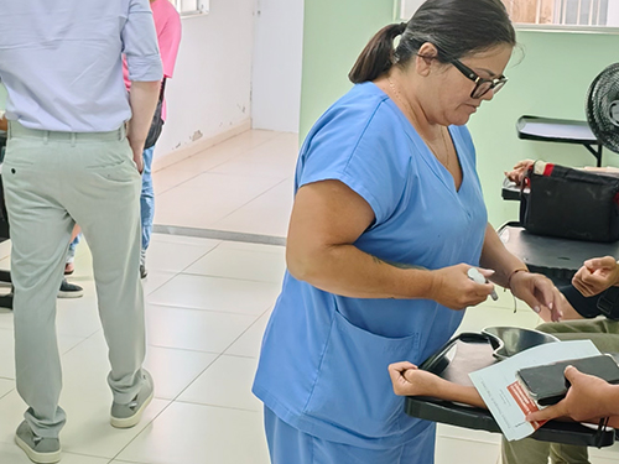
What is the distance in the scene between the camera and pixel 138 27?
143 inches

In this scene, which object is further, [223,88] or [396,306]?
[223,88]

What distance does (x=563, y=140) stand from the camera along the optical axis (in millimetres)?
5582

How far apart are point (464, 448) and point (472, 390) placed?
1987mm

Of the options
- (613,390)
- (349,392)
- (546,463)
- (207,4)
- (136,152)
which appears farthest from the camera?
(207,4)

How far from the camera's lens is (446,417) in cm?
197

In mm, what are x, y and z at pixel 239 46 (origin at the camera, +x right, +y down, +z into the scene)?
(-590, -1552, 10245)

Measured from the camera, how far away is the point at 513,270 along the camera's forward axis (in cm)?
239

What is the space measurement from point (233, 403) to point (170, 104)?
15.1ft

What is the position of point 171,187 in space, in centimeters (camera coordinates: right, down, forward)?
(-91, -29, 805)

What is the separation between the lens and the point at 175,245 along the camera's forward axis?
6450mm

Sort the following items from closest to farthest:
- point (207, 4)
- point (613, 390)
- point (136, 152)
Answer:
1. point (613, 390)
2. point (136, 152)
3. point (207, 4)

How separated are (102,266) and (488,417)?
2.03 meters

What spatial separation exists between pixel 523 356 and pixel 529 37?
4.51 m

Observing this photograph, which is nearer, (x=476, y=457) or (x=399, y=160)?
(x=399, y=160)

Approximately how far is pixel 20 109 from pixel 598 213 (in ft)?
5.56

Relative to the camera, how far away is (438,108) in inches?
85.6

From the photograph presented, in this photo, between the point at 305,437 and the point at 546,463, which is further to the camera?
the point at 546,463

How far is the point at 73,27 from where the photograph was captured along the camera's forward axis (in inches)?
140

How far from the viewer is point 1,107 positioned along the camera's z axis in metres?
6.03

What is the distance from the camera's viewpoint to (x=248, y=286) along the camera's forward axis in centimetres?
571

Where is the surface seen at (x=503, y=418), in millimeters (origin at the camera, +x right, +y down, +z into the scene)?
(288, 279, 1891)

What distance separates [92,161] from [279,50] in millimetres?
7255
